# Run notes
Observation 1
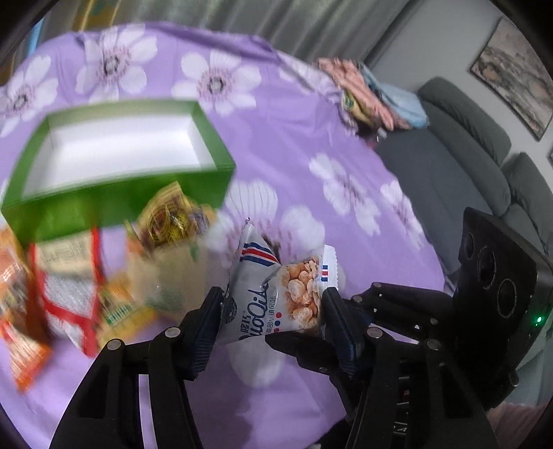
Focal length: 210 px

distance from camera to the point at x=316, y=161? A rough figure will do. 468 mm
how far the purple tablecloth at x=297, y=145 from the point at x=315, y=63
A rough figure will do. 514 mm
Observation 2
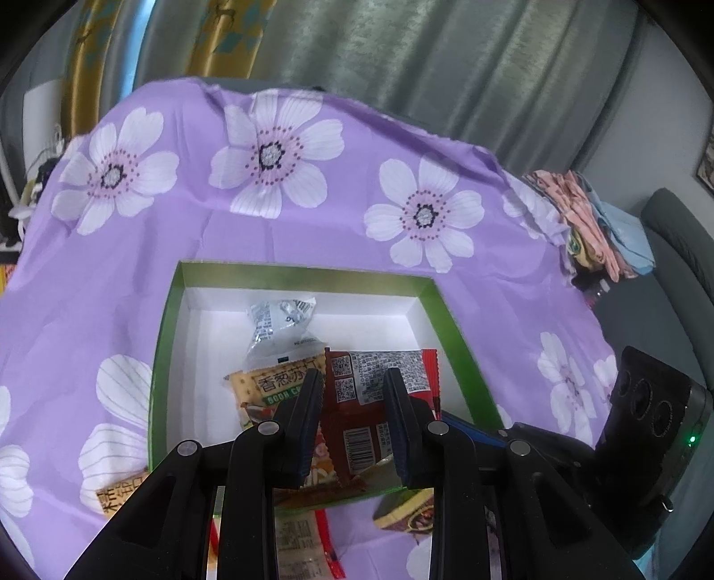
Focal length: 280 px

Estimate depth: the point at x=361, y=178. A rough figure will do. 432 mm
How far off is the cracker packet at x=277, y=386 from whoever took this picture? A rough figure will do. 218 mm
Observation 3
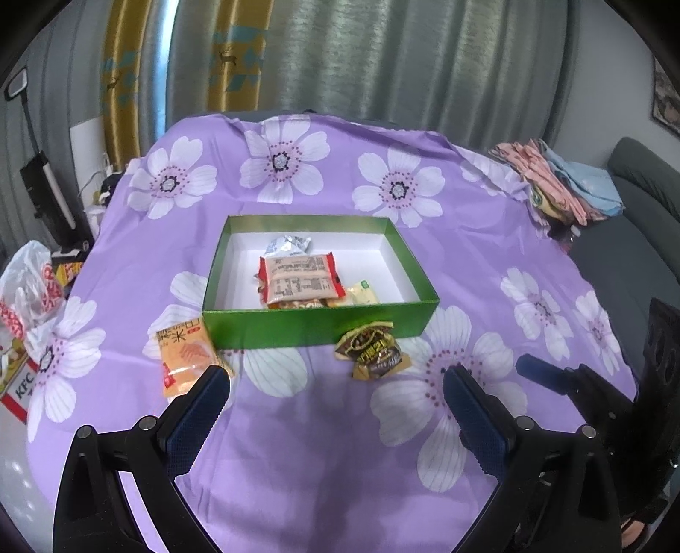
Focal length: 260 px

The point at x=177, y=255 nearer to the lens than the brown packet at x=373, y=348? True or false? False
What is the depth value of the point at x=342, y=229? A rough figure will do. 435 mm
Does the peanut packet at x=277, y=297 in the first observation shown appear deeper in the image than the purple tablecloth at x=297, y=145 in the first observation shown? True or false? False
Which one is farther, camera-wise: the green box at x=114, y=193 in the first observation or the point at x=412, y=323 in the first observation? The green box at x=114, y=193 in the first observation
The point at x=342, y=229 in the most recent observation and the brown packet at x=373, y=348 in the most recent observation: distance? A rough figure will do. 233 mm
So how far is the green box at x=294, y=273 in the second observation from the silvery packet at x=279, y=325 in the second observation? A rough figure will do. 54 mm
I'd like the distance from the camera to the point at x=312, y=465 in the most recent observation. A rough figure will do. 195 mm
